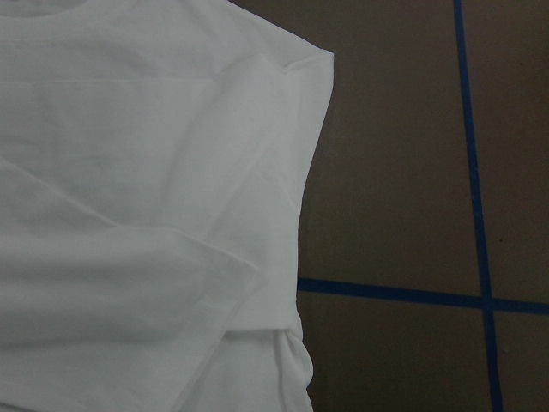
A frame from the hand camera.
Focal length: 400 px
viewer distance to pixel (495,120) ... 39.5 centimetres
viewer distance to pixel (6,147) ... 27.6 centimetres
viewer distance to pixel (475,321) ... 32.0 centimetres
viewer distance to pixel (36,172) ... 27.6 centimetres
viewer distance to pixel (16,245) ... 25.6 centimetres
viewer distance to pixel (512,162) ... 38.3 centimetres
